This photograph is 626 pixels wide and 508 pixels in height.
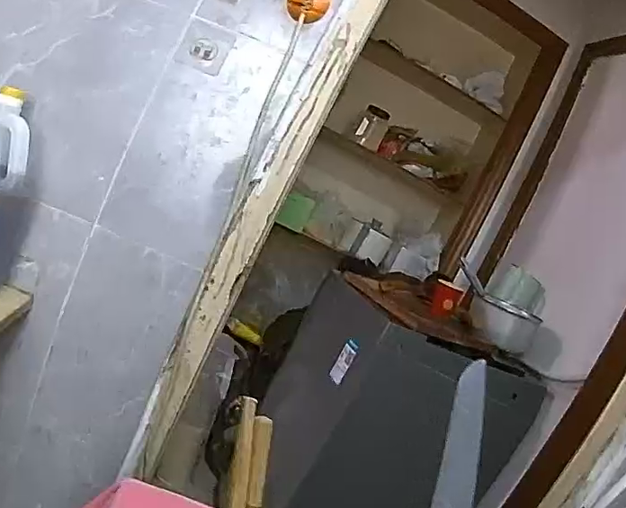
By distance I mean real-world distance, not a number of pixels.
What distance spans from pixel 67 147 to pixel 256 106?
0.785ft

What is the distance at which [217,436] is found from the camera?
1.71 m

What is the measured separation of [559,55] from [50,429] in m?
2.13

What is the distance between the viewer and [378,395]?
113.9cm

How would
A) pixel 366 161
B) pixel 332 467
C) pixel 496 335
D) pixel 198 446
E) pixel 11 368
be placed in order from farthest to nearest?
pixel 366 161
pixel 198 446
pixel 496 335
pixel 332 467
pixel 11 368

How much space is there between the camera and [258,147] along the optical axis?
2.261ft

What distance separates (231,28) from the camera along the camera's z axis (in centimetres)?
65.5

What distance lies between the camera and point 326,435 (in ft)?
3.79

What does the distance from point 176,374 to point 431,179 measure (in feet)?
5.11

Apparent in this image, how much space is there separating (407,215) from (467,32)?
31.56 inches

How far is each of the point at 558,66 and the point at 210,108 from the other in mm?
1788

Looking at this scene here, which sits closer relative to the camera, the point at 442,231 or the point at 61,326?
the point at 61,326

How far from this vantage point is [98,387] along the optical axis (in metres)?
0.70

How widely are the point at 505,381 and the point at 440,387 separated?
0.582 feet

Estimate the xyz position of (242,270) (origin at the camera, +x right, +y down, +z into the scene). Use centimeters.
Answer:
(-9.1, 2.1, 71.7)

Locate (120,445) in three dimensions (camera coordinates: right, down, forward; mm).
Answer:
(-274, 265, 718)

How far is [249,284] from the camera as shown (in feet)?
6.50

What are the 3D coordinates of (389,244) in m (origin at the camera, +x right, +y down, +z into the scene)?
(0.276, -0.042, 2.023)

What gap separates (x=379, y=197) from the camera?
2.11 m

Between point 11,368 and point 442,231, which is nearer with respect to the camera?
point 11,368

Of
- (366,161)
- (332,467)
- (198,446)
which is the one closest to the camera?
(332,467)

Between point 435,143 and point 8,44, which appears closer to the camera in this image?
point 8,44

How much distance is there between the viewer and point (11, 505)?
70.2cm
